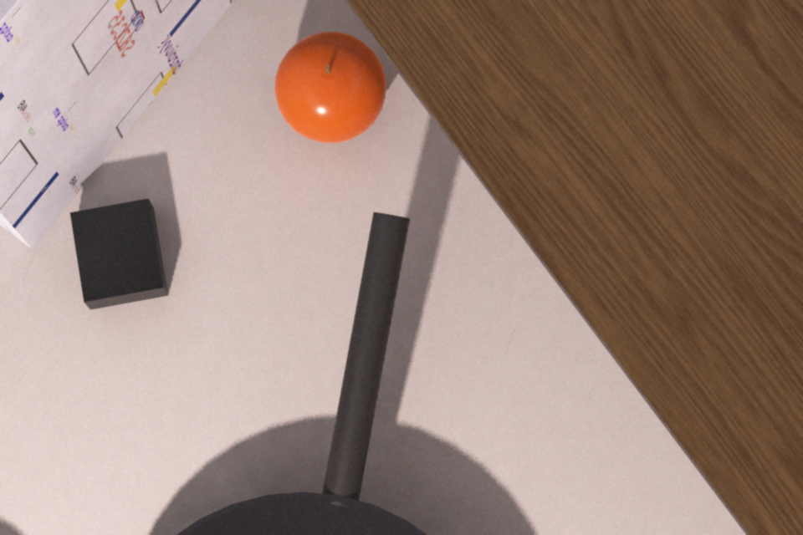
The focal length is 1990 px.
### From the viewpoint of this shot, is the block @ (119, 254) under 3 meters away?
Yes.

### From the viewpoint of this shot, is the point at (286, 242) under 0.75 meters away?
No.

### From the viewpoint of this shot, is the point at (622, 249) under 4 meters away?
Yes.

### From the viewpoint of this shot, is the point at (521, 528) under 0.73 meters away?
No.

### From the viewpoint of this shot, is the point at (46, 164) under 0.69 meters away?
No.

### From the viewpoint of this shot, is the point at (350, 415) under 3 meters away?
Yes.

